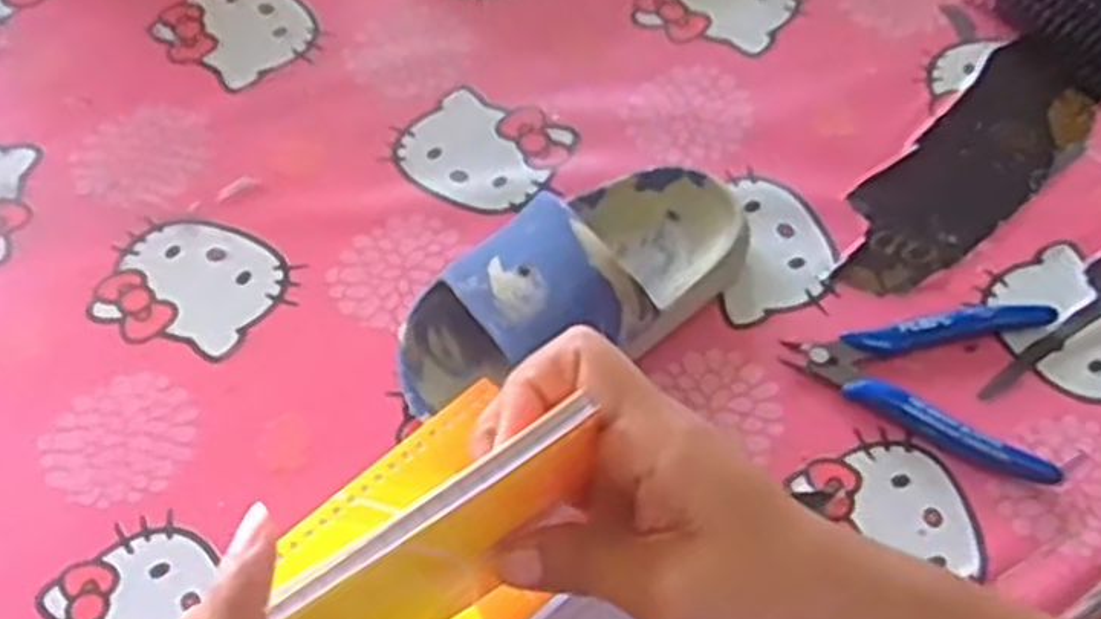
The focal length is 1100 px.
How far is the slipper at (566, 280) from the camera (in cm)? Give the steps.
Edge pixels: (400, 331), (748, 228)
Actual size across the view: about 15.8 cm
Apparent size = sqrt((748 - 400)^2 + (331 - 228)^2) = 363 px
Depth = focal length * actual size / apparent size = 1100 * 15.8 / 363 = 47.9 cm
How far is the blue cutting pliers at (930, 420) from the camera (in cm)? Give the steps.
Edge pixels: (792, 351), (1062, 480)
Actual size across the view: about 13.1 cm
Apparent size = sqrt((1062 - 792)^2 + (480 - 351)^2) = 299 px
Depth = focal length * actual size / apparent size = 1100 * 13.1 / 299 = 48.2 cm
